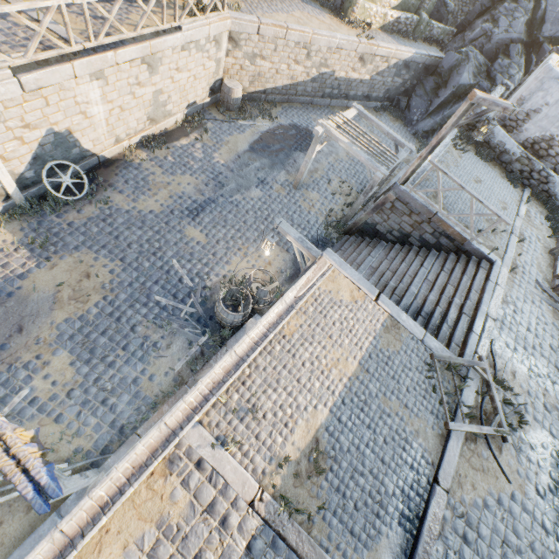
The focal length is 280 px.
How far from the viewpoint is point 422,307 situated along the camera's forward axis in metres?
8.17

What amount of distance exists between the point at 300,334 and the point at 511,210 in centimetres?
1097

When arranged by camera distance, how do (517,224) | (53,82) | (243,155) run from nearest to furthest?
(53,82) → (517,224) → (243,155)

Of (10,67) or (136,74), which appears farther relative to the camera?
(136,74)

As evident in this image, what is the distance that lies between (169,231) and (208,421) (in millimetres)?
7073

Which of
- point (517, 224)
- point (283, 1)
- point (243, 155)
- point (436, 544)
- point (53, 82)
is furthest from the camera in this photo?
point (283, 1)

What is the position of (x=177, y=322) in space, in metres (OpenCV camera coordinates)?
(-3.01, 1.28, 8.27)

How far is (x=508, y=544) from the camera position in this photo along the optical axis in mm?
4879

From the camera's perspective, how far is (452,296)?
834 cm

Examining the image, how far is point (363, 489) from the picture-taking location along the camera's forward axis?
15.2ft

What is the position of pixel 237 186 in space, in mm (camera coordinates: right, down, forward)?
(-1780, -3908, 11742)

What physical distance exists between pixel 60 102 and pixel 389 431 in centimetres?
1171

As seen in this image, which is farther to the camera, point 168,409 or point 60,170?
point 60,170

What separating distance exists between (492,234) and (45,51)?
560 inches

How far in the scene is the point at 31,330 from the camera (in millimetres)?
7086

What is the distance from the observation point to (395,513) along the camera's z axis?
15.1 feet

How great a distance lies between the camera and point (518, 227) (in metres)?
10.4

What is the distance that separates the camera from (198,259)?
9.51 m

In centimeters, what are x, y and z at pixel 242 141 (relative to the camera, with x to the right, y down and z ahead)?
(-177, -659, 1331)

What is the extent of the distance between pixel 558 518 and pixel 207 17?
1773 cm

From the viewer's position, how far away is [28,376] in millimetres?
6625

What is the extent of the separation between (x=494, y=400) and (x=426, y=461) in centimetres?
228

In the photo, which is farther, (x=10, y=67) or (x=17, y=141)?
(x=17, y=141)
